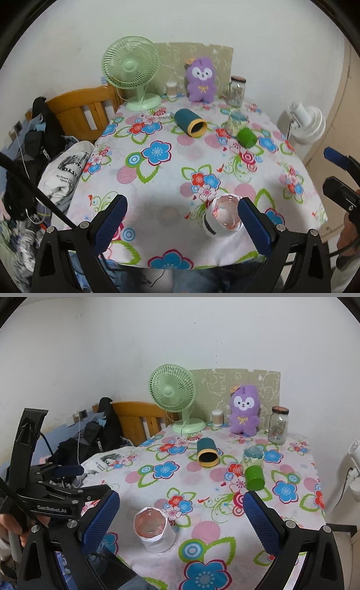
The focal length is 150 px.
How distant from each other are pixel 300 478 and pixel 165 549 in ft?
1.362

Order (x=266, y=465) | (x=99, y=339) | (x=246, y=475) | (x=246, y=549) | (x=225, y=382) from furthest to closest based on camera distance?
(x=99, y=339) > (x=225, y=382) > (x=266, y=465) > (x=246, y=475) > (x=246, y=549)

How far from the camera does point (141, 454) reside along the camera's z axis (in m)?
0.593

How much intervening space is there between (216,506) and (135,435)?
965 mm

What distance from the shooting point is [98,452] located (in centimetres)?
101.1

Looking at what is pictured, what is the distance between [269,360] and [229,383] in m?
0.233

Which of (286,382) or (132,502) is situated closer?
(132,502)

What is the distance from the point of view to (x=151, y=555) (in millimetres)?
232

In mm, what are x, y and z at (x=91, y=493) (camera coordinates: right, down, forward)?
(-106, 59, 152)

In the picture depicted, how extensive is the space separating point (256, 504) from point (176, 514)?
0.894 feet

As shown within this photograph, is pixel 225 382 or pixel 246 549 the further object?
pixel 225 382

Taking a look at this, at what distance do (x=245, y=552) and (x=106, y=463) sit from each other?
27.91 inches

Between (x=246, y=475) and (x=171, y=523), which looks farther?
(x=246, y=475)

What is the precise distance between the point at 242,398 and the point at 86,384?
1473 mm

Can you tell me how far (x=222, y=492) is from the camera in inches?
14.21

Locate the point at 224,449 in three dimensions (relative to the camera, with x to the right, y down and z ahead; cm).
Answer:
(16.5, 2.0, 54.9)

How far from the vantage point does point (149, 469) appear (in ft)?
1.623

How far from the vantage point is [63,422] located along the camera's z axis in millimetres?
1132

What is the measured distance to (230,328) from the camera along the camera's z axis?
1.706ft

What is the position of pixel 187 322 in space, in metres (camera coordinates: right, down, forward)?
(0.038, -0.628, 0.595)

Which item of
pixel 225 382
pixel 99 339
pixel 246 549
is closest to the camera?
pixel 246 549

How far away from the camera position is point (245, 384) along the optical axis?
620 millimetres

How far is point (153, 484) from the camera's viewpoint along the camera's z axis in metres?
0.424
